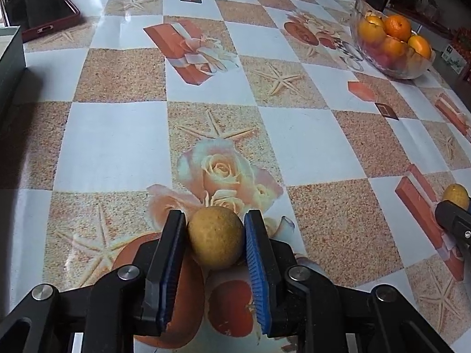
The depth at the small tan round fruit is 102 millimeters.
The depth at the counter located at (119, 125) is 164 millimeters.
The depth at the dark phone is 232 millimeters.
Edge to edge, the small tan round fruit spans 20 millimeters.
